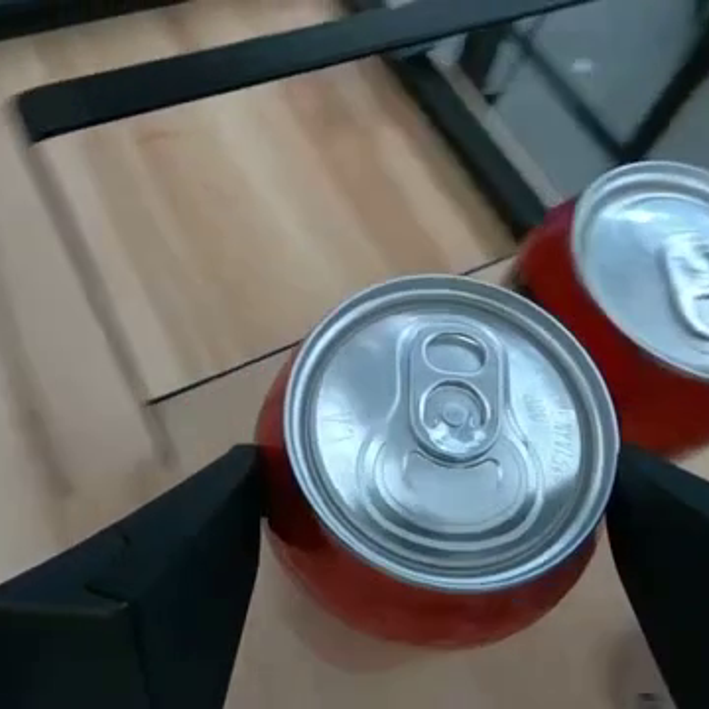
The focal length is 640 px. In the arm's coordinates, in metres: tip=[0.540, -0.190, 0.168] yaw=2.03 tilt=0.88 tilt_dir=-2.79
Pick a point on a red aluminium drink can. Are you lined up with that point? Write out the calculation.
Red aluminium drink can: pixel (436, 434)
Spot straight below the gripper: (442, 466)
Offset right in the picture ~ -0.003 m
Offset up in the picture ~ 0.000 m
Picture right, in the arm's axes = (cos(yaw), sin(yaw)) = (cos(2.03), sin(2.03)) = (-0.443, 0.896)
Picture up, in the arm's axes = (-sin(yaw), cos(yaw)) = (-0.896, -0.443)
Move = offset right * picture right + offset up * picture up = -0.003 * (-0.443, 0.896) + 0.000 * (-0.896, -0.443) = (0.001, -0.003) m
Goal = tip + move = (0.540, -0.190) + (0.001, -0.003) = (0.541, -0.193) m
Distance to move = sqrt(0.001**2 + (-0.003)**2) = 0.003 m
Lined up (within 0.02 m)? 0.003 < 0.02, so yes
